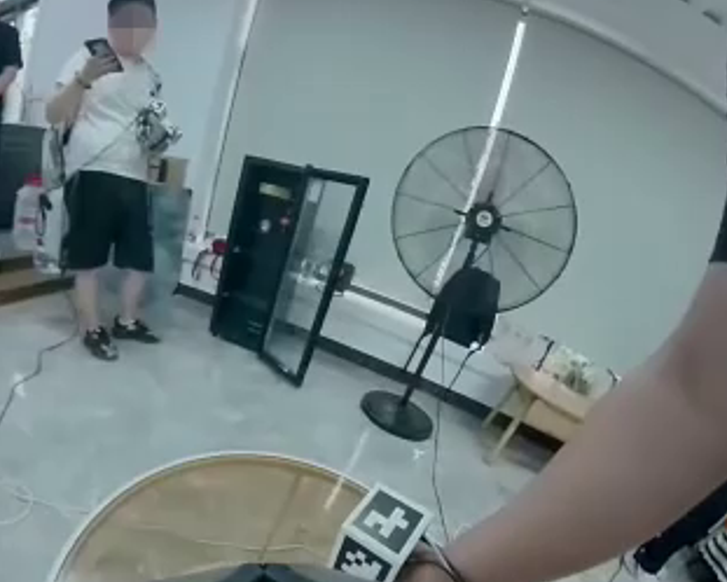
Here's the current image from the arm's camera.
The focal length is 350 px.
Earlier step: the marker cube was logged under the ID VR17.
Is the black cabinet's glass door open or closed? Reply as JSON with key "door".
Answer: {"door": "open"}
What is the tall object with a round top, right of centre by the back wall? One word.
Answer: Fan
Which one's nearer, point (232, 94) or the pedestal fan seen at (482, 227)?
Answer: The pedestal fan seen at (482, 227).
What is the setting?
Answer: It is an indoor room with a shiny grey floor and pale walls or blinds.
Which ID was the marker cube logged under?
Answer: The marker cube was logged under the ID VR17.
